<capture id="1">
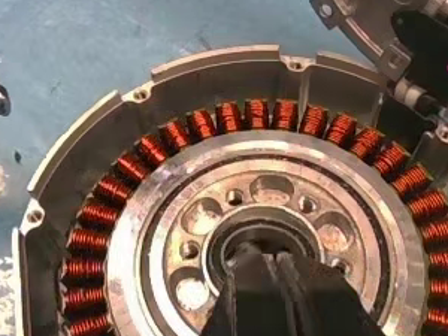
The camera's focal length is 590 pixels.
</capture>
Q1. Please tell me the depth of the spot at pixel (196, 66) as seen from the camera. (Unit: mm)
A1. about 124 mm

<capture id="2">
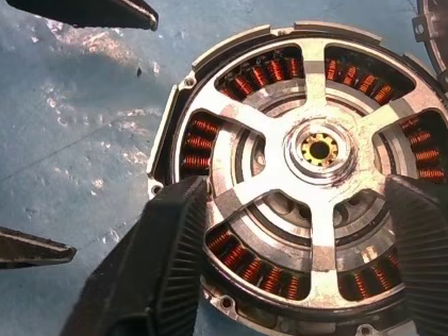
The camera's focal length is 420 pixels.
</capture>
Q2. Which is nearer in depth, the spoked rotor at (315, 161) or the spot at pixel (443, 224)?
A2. the spot at pixel (443, 224)

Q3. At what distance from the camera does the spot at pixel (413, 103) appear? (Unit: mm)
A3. about 114 mm

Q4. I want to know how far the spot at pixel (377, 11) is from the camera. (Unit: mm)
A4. about 178 mm

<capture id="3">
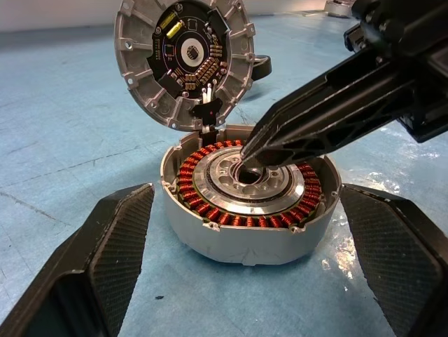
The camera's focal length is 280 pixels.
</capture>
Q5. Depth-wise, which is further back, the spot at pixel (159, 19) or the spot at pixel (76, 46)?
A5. the spot at pixel (76, 46)

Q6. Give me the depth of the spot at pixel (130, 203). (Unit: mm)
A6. about 83 mm

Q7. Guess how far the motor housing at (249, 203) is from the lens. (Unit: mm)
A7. about 134 mm

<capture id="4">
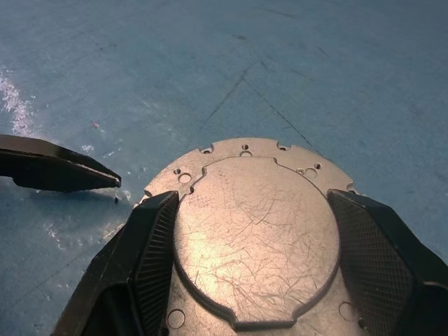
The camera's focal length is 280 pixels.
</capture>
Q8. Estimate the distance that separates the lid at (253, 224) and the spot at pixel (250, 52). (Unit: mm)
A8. about 179 mm

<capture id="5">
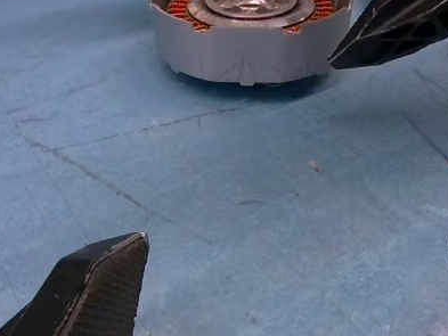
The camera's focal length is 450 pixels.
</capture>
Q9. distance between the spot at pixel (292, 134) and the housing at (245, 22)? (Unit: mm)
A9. about 56 mm

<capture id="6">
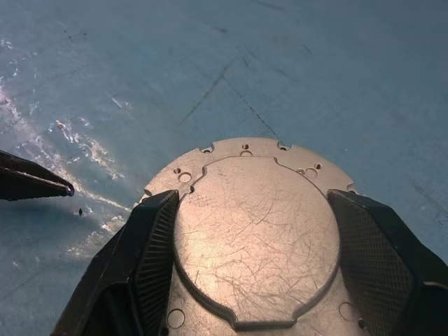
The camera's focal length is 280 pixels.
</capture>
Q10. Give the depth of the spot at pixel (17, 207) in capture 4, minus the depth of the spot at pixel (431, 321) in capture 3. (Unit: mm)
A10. 84 mm

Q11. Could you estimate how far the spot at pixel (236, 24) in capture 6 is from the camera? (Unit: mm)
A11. about 228 mm

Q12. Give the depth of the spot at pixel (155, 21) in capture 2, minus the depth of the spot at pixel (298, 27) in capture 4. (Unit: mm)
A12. -116 mm

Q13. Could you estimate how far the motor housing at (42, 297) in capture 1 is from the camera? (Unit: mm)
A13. about 110 mm

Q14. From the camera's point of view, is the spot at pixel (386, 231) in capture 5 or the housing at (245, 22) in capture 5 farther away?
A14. the housing at (245, 22) in capture 5

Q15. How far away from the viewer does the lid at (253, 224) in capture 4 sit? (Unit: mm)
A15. about 93 mm

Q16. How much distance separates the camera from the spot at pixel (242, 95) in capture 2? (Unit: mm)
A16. about 126 mm

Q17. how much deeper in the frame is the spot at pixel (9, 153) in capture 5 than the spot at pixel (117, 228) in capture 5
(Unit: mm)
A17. about 34 mm

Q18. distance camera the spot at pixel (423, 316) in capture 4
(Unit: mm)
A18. about 59 mm

